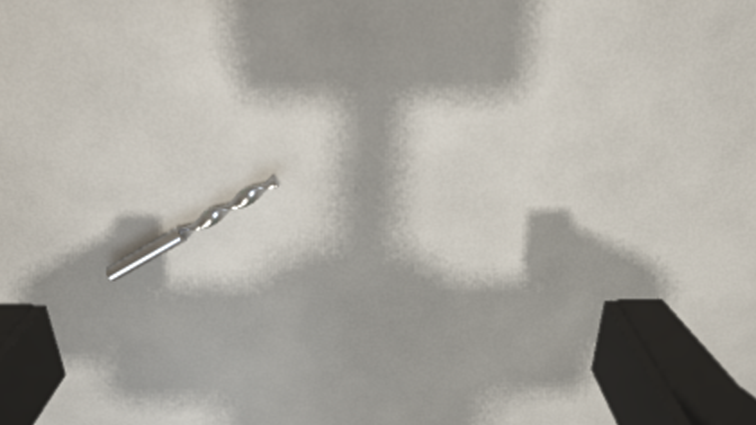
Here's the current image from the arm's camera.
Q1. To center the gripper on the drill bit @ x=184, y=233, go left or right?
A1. left

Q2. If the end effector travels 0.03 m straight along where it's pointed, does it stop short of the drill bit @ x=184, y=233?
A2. Yes.

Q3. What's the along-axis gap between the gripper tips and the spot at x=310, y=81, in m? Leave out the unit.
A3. 0.064

